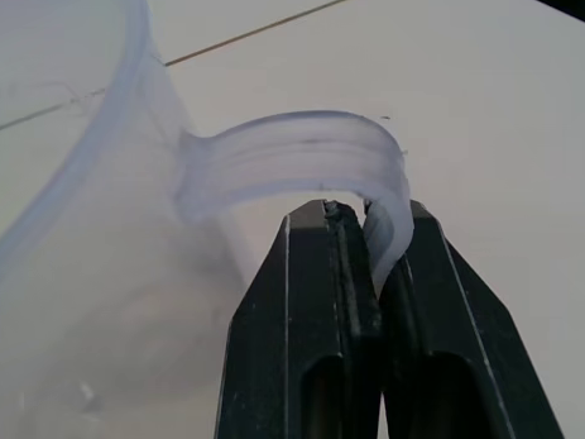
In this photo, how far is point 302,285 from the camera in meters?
0.064

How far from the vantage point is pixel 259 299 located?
0.064m

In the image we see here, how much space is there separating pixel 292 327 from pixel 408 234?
0.021 m

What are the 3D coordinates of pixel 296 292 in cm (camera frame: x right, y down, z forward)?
(0.1, 0.9, 6.3)

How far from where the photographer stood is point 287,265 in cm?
6.7

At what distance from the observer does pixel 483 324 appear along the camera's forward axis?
6.1cm

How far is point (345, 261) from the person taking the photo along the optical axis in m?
0.068

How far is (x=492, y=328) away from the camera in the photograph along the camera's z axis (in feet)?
0.199

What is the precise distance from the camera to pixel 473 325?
0.060m

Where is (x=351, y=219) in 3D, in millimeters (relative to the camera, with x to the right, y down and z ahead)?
(9, 0, 75)

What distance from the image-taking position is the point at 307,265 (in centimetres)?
6.7

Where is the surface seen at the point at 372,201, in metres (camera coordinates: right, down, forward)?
(0.011, -0.002, 0.069)

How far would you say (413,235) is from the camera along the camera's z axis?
70 mm
